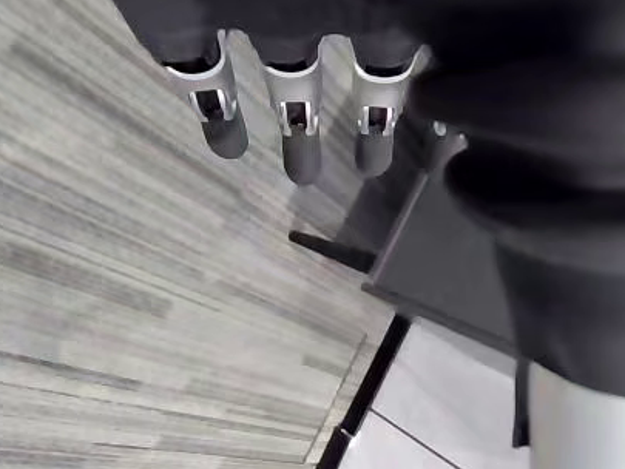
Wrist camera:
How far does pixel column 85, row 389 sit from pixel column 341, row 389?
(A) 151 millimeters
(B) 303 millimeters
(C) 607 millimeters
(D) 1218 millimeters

(C)

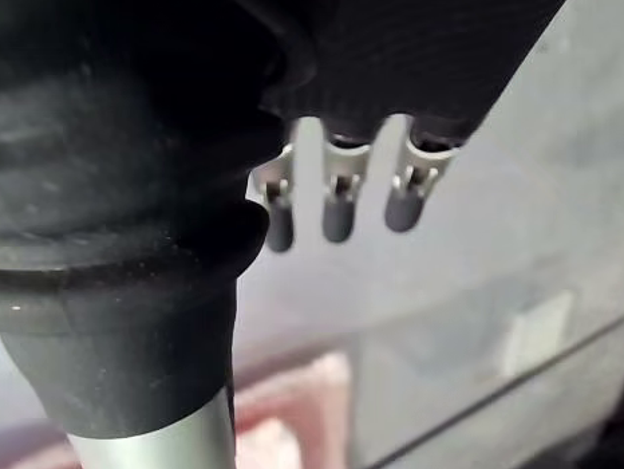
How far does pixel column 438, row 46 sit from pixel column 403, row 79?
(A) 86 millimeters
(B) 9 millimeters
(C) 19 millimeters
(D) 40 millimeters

(B)

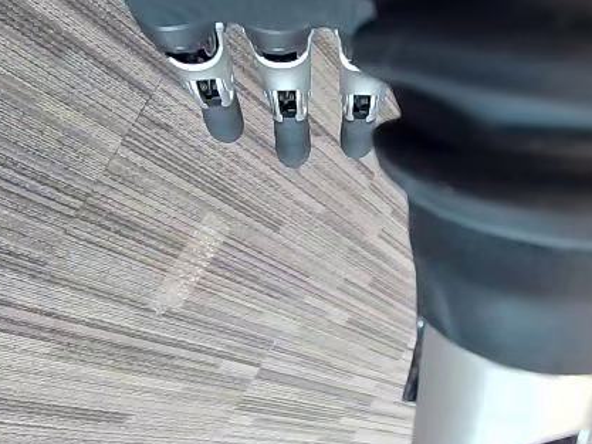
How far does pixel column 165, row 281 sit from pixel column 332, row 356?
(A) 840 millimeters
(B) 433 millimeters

(B)

